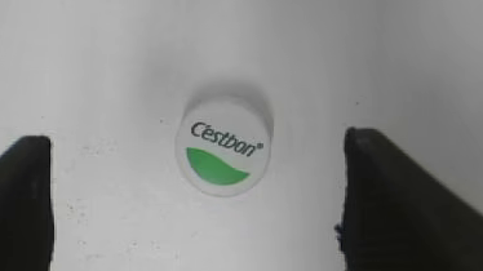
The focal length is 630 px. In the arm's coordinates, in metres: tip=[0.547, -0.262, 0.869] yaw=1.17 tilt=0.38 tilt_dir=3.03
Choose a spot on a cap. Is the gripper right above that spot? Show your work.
Cap: at (226, 145)
Spot straight below the gripper: (220, 118)
Offset right in the picture ≈ 0.002 m
Offset up in the picture ≈ -0.008 m
Picture right, in the arm's axes = (cos(yaw), sin(yaw)) = (cos(1.17), sin(1.17)) = (0.390, 0.921)
Picture up, in the arm's axes = (-sin(yaw), cos(yaw)) = (-0.921, 0.390)
Move = offset right * picture right + offset up * picture up = 0.002 * (0.390, 0.921) + (-0.008) * (-0.921, 0.390) = (0.008, -0.001) m
Goal = tip + move = (0.547, -0.262) + (0.008, -0.001) = (0.555, -0.263) m
Length of the move = sqrt(0.008^2 + (-0.001)^2) = 0.008 m
Lined up (within 0.02 m)? 0.008 < 0.02, so yes
